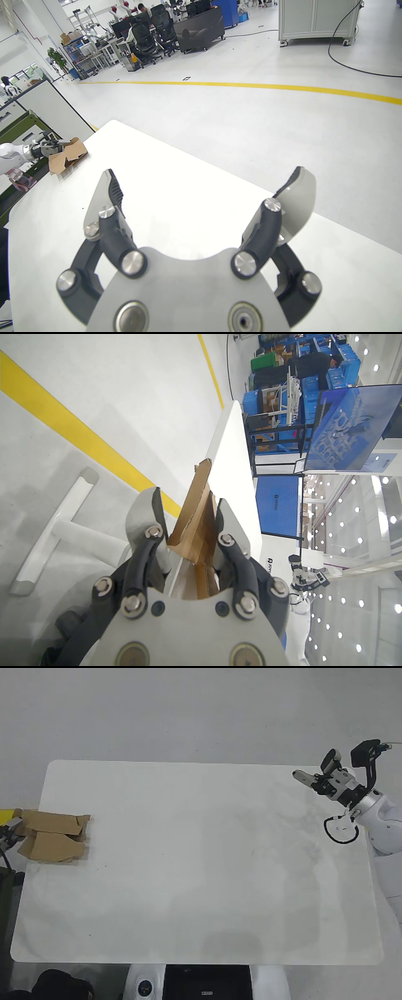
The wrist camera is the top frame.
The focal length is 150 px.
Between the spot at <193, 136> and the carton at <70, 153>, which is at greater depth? the spot at <193, 136>
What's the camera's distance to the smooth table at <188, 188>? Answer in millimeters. around 352mm
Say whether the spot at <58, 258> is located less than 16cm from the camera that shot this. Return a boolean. false
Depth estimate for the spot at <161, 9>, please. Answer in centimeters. around 268.0cm
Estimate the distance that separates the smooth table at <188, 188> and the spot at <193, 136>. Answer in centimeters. around 114.8cm
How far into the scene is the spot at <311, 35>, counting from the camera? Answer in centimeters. around 202.2cm
